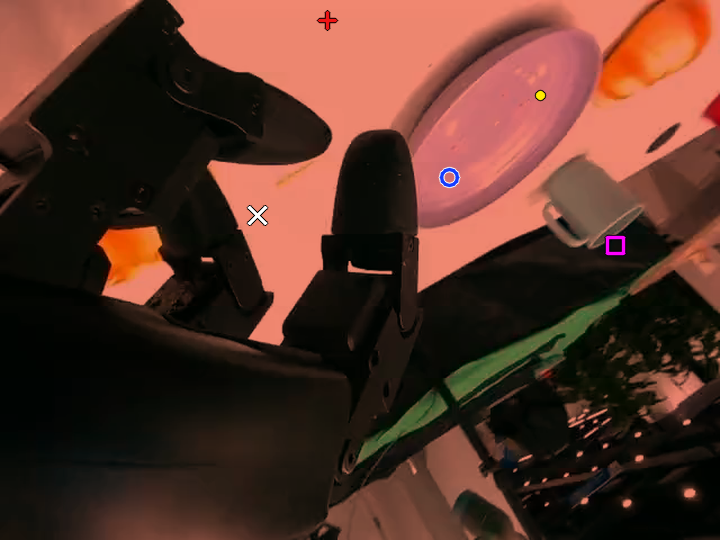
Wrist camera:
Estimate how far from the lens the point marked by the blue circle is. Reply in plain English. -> In this image, the depth of the point marked by the blue circle is roughly 40.4 cm.
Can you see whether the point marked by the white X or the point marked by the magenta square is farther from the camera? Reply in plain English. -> Comparing how far the point marked by the white X and the point marked by the magenta square are from the camera, the farther is the point marked by the magenta square.
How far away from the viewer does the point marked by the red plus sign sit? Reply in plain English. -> In camera coordinates, the point marked by the red plus sign has a depth of 21.7 cm.
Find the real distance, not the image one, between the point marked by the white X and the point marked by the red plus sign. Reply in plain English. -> The segment joining the point marked by the white X and the point marked by the red plus sign has a length of 13.5 cm.
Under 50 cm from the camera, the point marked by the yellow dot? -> yes
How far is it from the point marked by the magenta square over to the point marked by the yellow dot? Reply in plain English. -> The actual distance between the point marked by the magenta square and the point marked by the yellow dot is close to 80.3 cm.
